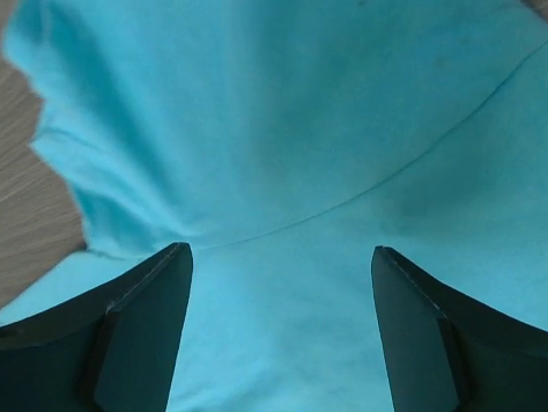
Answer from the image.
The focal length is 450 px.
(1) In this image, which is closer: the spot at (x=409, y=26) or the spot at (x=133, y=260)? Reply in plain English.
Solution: The nearer one is the spot at (x=409, y=26).
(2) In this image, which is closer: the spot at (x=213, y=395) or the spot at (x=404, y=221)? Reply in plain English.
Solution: The nearer one is the spot at (x=404, y=221).
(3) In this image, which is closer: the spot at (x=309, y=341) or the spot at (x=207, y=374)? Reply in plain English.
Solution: The nearer one is the spot at (x=309, y=341).
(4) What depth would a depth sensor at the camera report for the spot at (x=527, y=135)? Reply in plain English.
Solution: The depth is 5.0 inches.
